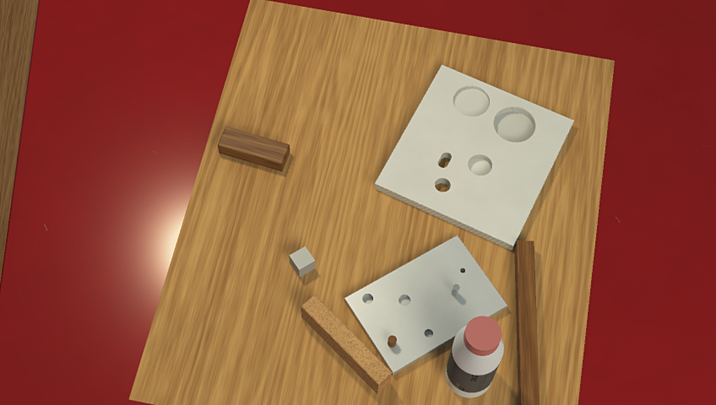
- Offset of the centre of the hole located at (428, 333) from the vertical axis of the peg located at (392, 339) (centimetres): 4
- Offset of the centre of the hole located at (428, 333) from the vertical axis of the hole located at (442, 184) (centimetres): 15
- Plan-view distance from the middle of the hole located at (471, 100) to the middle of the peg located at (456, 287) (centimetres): 21
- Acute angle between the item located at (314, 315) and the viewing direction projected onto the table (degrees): 46
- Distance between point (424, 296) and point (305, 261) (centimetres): 11
